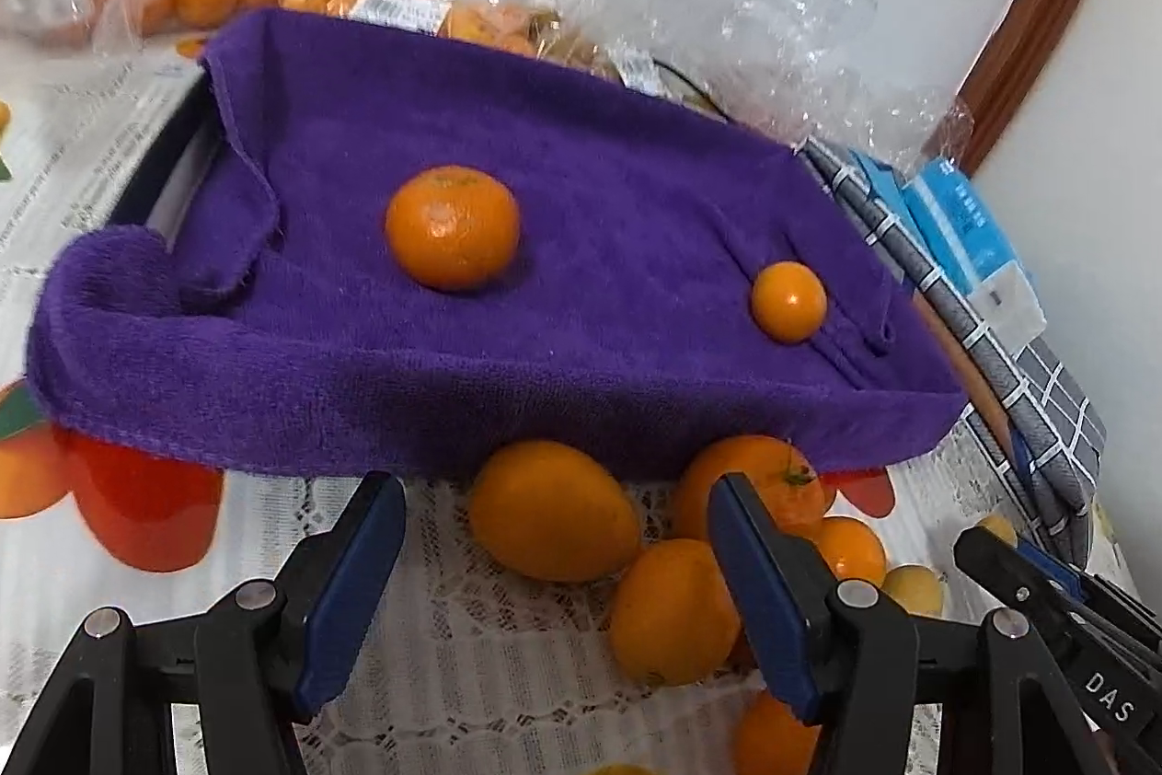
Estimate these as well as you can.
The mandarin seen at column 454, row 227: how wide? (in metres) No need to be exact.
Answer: 0.04 metres
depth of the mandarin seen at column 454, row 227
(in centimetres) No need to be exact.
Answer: 16 centimetres
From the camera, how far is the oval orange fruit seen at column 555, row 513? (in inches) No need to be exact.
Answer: 5 inches
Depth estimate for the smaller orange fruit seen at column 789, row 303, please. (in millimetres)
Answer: 220 millimetres
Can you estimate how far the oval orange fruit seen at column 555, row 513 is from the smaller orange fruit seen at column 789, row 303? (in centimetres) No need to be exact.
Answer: 15 centimetres
